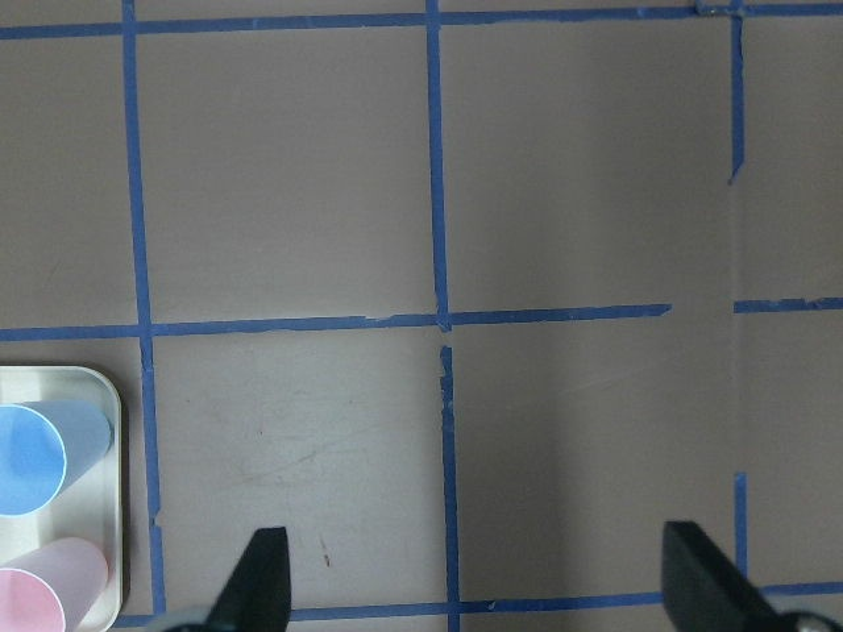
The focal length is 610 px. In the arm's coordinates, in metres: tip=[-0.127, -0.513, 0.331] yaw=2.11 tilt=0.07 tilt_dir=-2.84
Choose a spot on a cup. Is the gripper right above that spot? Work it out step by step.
Cup: pixel (45, 466)
Where the gripper would land: (434, 373)
Error right in the image ≈ -0.305 m
Error up in the image ≈ -0.068 m
Image right, in the arm's axes = (cos(yaw), sin(yaw)) = (cos(2.11), sin(2.11)) = (-0.513, 0.858)
Image up, in the arm's axes = (-sin(yaw), cos(yaw)) = (-0.858, -0.513)
Move = error right × image right + error up × image up = -0.305 × (-0.513, 0.858) + (-0.068) × (-0.858, -0.513) = (0.215, -0.227) m
New position = tip + move = (-0.127, -0.513) + (0.215, -0.227) = (0.088, -0.740) m
Length of the move = √(0.215² + (-0.227)²) = 0.313 m
Lined up (within 0.02 m)? 0.313 ≥ 0.02, so no
